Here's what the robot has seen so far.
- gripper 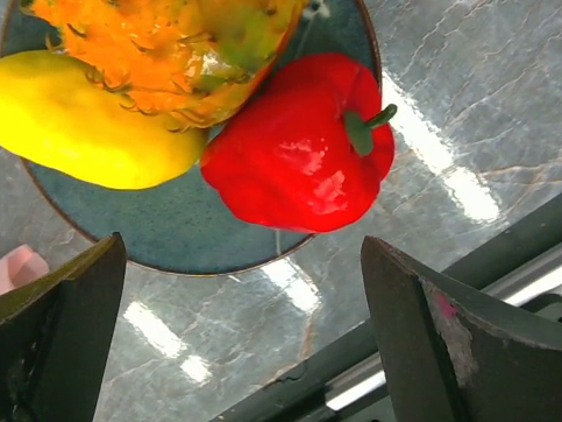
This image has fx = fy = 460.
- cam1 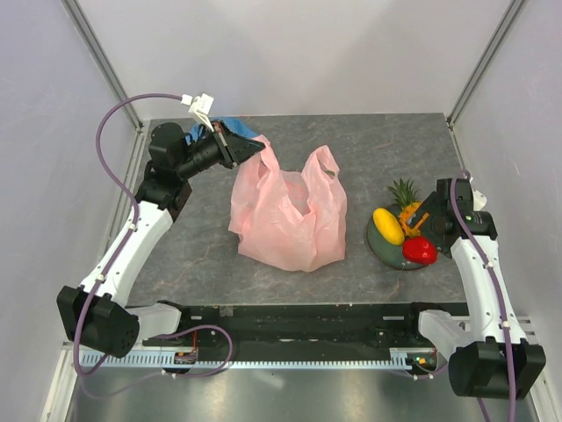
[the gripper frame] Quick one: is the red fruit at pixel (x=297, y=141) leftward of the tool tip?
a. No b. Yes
a.
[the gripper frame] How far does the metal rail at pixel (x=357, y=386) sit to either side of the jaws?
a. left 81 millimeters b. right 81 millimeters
b.
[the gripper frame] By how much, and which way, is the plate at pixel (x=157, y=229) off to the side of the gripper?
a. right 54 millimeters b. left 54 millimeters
b.
